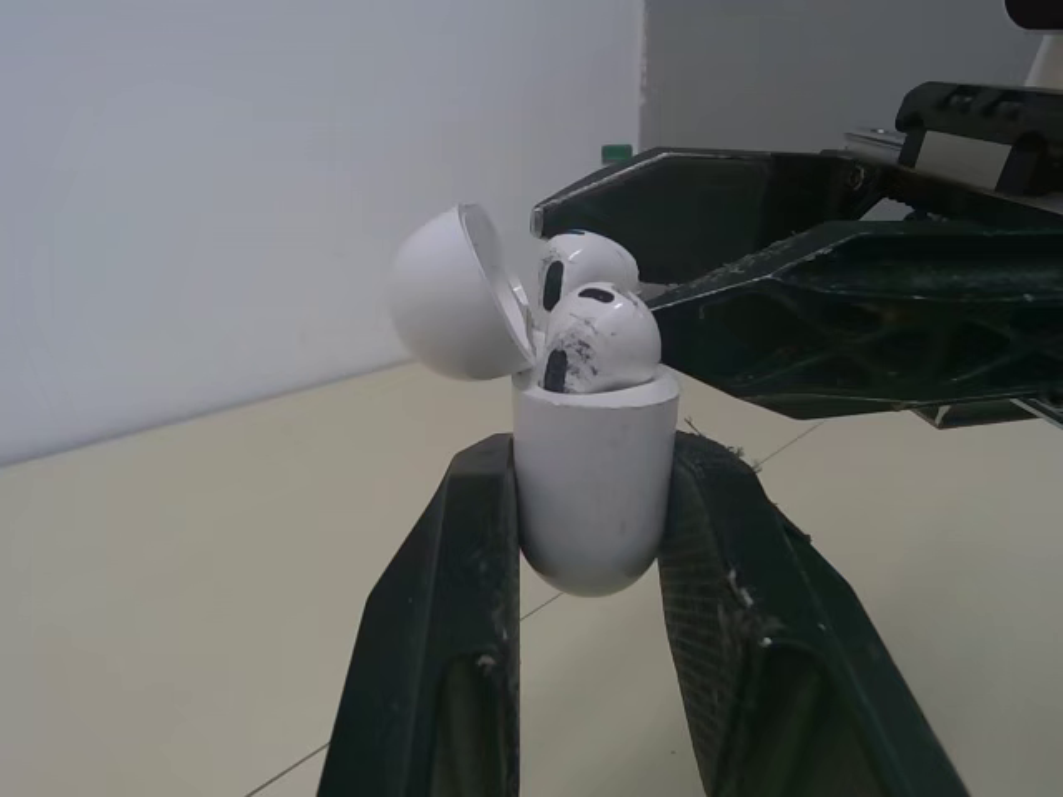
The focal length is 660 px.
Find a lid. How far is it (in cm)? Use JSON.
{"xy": [459, 308], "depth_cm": 7.5}
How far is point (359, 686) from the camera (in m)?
0.059
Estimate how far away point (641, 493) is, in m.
0.078
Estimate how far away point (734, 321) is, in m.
0.083
